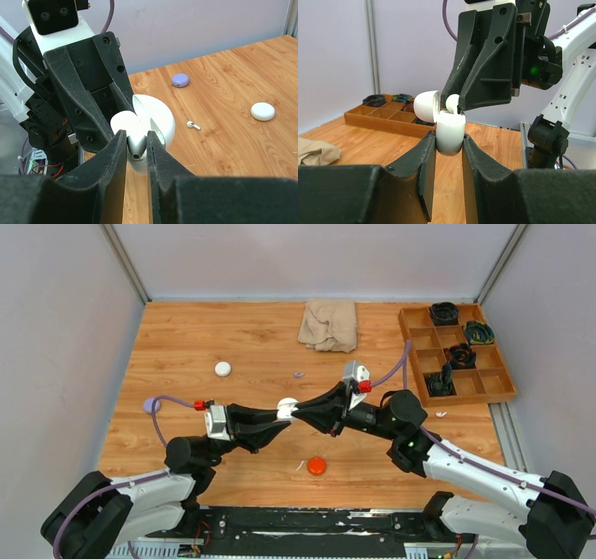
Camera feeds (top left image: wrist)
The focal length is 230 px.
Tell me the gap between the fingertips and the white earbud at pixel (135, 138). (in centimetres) 0.7 cm.
